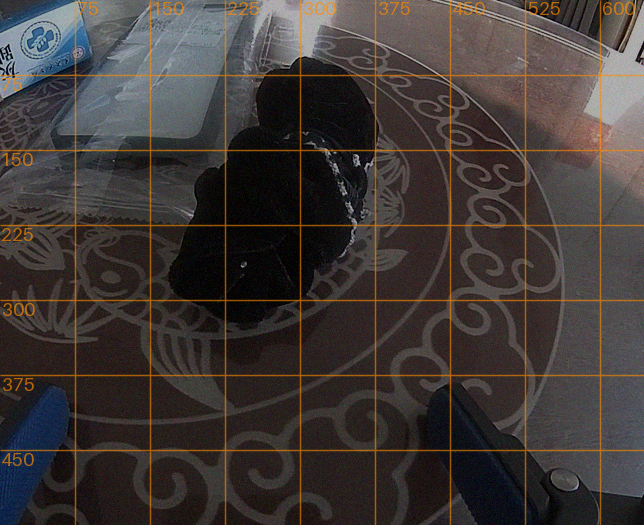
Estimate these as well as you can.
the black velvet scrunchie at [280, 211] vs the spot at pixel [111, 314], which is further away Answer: The spot at pixel [111, 314]
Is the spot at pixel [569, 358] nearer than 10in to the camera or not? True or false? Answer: True
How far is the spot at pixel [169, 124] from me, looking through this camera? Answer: About 6.8in
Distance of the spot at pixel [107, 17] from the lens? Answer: About 10.3in
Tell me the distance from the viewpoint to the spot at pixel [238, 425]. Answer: About 4.5in
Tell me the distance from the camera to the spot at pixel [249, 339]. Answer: About 5.1in
